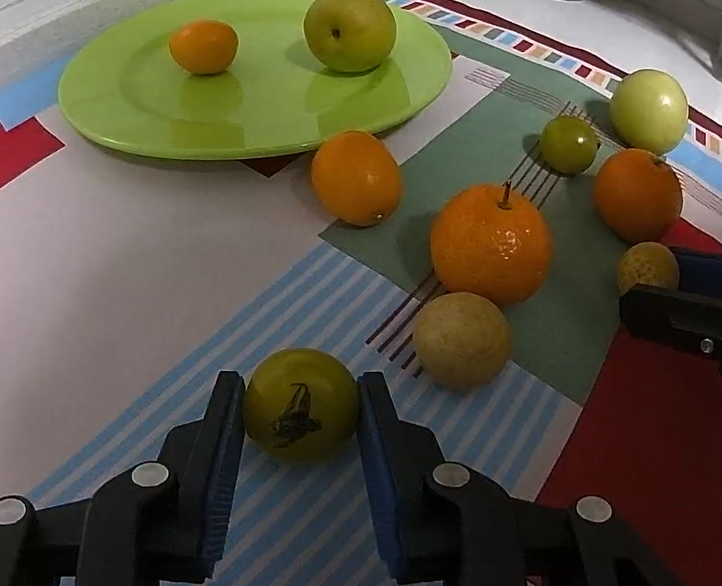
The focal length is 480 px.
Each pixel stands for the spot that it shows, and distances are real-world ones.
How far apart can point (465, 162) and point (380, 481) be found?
16.1cm

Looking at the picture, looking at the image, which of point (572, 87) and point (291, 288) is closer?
point (291, 288)

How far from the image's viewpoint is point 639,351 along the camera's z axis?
0.153 meters

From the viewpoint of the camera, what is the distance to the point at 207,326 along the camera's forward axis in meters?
0.147

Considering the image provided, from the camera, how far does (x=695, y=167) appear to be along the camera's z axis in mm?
234

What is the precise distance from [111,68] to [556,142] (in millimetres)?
239

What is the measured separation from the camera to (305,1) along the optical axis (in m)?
0.291

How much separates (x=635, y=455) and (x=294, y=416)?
0.357 ft

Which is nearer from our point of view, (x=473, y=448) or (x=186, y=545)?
(x=186, y=545)

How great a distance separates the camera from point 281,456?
109 mm

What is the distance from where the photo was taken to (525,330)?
0.155m

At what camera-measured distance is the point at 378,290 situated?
0.161 meters

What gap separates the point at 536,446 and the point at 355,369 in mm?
59

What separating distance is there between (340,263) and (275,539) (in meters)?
0.094

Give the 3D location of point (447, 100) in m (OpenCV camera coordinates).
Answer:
(0.049, -0.103, 0.242)

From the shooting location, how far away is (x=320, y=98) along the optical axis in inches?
8.87

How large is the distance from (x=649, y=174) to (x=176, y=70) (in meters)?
0.247

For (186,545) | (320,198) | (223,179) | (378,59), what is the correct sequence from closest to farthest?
(186,545) → (320,198) → (223,179) → (378,59)

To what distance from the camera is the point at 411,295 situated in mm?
160

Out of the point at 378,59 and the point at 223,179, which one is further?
the point at 378,59

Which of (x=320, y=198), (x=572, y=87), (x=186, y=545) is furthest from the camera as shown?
(x=572, y=87)

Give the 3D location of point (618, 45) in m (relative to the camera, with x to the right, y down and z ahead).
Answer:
(0.244, -0.218, 0.351)

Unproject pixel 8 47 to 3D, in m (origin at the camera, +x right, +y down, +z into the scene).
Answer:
(-0.211, -0.149, 0.204)
